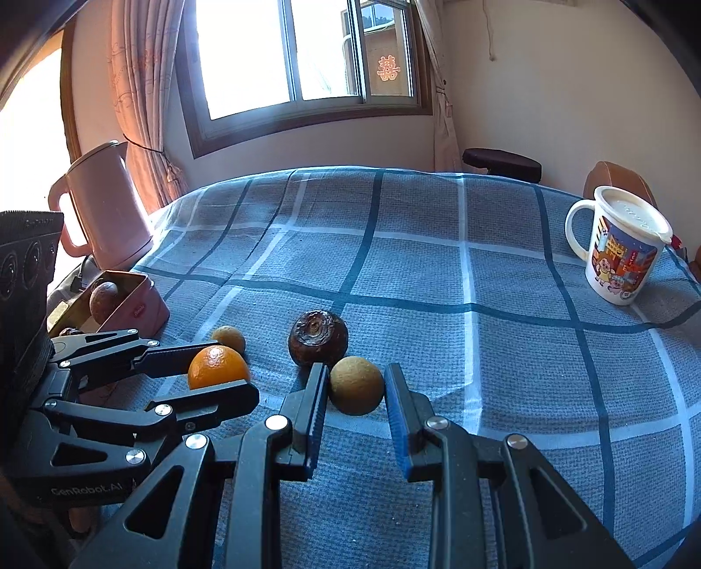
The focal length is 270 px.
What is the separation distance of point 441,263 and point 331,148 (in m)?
1.420

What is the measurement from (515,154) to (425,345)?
221.1cm

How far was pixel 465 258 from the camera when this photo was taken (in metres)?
0.251

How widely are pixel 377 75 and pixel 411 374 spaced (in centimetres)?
208.9

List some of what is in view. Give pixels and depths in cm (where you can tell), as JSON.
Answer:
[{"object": "tan round fruit", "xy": [357, 385], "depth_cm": 10.9}, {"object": "pink kettle", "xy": [103, 205]}, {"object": "dark brown wrinkled fruit", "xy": [319, 337], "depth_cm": 16.5}, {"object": "lidded cartoon mug", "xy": [622, 249]}, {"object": "pink tin box", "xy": [140, 302], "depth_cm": 18.9}]

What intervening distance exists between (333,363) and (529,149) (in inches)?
93.61

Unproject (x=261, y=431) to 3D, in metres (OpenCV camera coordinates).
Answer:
(-0.028, 0.040, 0.072)

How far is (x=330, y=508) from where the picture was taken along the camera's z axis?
10.4 cm

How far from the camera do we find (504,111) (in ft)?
5.023

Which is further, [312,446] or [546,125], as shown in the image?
[546,125]

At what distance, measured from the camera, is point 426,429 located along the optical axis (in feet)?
0.246

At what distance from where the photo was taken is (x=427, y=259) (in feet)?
0.847

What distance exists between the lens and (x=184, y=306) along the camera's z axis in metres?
0.240

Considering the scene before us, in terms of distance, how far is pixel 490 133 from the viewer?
173.9 centimetres

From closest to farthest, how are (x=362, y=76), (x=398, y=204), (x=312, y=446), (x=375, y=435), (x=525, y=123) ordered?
(x=312, y=446)
(x=375, y=435)
(x=398, y=204)
(x=362, y=76)
(x=525, y=123)

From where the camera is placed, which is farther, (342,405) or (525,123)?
(525,123)

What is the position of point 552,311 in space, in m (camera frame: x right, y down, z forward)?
(0.171, 0.009, 0.185)

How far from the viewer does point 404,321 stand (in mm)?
196
